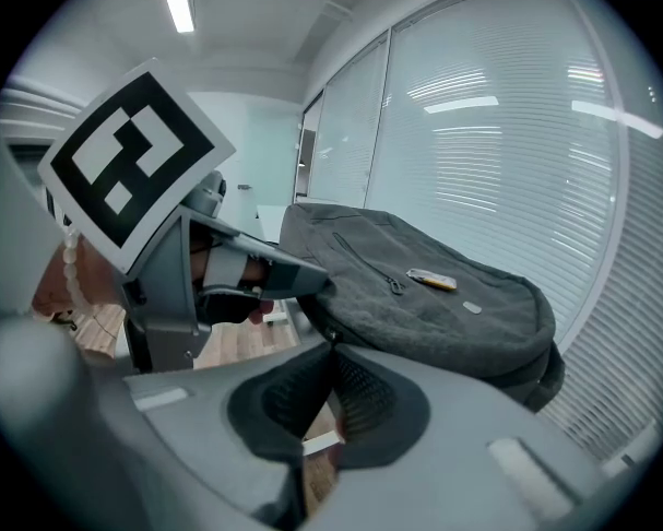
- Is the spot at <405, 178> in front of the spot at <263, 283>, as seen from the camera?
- no
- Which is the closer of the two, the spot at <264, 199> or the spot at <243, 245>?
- the spot at <243, 245>
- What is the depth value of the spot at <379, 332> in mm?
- 95 mm
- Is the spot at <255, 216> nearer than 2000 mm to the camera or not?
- no
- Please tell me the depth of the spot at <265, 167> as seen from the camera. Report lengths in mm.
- 2312 mm
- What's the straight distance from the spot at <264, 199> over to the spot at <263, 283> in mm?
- 2868 mm
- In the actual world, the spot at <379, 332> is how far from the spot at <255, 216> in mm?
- 2923 mm
